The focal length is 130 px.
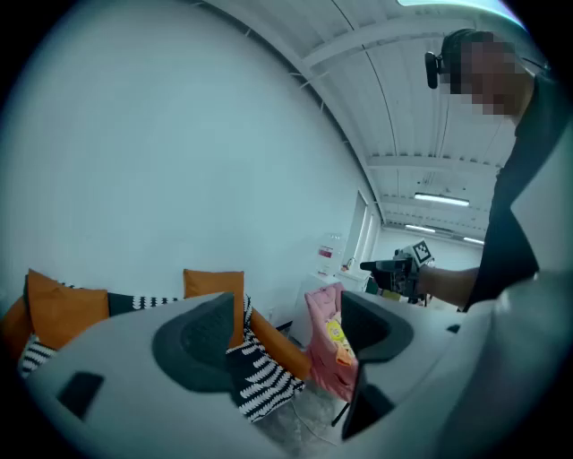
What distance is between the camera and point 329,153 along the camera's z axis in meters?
1.51

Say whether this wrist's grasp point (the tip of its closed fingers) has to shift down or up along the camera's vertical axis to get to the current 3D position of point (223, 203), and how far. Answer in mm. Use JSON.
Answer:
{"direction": "up", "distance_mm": 207}

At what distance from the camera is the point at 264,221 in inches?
40.03

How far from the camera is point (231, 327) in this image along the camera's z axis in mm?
77

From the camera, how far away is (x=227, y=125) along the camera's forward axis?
0.69m

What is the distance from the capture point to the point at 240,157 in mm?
796

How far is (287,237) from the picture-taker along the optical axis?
1225mm

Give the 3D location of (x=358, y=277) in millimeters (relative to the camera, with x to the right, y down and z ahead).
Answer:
(1182, 816, 2017)

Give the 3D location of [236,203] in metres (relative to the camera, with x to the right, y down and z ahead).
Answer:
(-0.325, -0.163, 0.837)

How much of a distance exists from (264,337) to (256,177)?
43.12 inches

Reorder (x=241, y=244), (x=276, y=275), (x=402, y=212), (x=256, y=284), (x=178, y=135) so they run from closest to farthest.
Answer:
(x=178, y=135)
(x=241, y=244)
(x=256, y=284)
(x=276, y=275)
(x=402, y=212)

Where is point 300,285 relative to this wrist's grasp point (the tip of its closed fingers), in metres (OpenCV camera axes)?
(0.147, 0.619, 1.401)

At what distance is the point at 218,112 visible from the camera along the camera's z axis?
623 mm

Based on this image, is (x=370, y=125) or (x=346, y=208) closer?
(x=370, y=125)

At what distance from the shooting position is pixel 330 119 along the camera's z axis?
1456 millimetres

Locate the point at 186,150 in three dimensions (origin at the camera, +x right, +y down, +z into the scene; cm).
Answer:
(-53.8, -41.9, 56.7)

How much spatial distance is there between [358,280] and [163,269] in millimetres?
2403

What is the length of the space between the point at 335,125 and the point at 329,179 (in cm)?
83.0

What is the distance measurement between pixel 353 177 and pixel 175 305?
8.525 feet

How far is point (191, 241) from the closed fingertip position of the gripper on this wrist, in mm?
786

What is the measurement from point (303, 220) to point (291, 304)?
986mm

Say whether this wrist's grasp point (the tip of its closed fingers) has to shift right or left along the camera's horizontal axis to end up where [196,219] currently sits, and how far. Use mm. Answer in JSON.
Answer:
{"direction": "left", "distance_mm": 518}

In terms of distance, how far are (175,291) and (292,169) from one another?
1.24m

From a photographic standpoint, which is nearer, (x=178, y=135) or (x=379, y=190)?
(x=178, y=135)

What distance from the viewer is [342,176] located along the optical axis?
1832 mm

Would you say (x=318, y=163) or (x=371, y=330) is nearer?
(x=371, y=330)

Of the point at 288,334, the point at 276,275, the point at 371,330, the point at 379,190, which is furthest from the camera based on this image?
the point at 379,190
